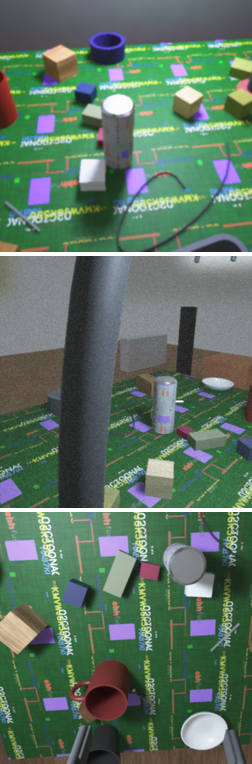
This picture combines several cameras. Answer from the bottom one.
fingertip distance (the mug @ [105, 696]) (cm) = 42.8
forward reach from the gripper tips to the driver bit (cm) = 37.2
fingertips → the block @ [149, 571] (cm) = 36.8
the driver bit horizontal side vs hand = right
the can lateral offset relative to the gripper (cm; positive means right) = 3.2
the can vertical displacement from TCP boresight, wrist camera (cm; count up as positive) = 3.7
